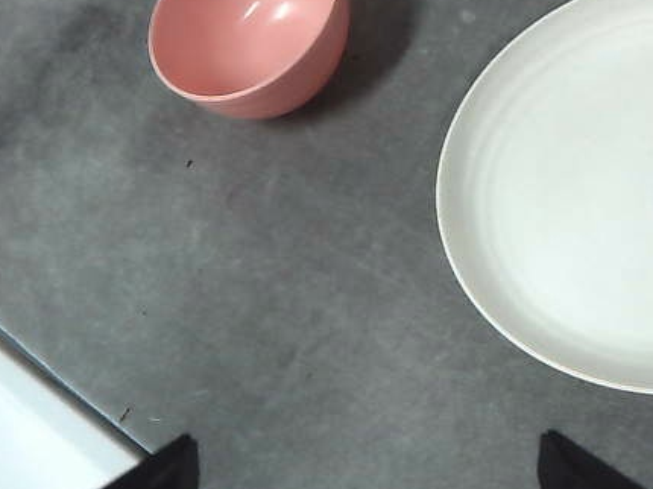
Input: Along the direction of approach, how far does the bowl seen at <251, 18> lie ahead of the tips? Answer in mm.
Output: The bowl seen at <251, 18> lies ahead of the gripper tips, along the gripper axis, by 357 mm.
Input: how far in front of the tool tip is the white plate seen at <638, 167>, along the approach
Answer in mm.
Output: Moving straight along its axis, the tool tip reaches the level of the white plate seen at <638, 167> after 213 mm.
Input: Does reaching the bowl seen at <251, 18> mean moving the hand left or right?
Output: To grasp the bowl seen at <251, 18>, the jaws have to slide left.
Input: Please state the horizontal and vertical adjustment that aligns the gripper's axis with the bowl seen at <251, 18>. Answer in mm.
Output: The sideways and vertical offset from the gripper's axis to the bowl seen at <251, 18> is 72 mm to the left and 75 mm up.
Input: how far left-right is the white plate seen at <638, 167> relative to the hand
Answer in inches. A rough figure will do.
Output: The side-to-side move that centers the gripper on the white plate seen at <638, 167> is 5 in to the right.
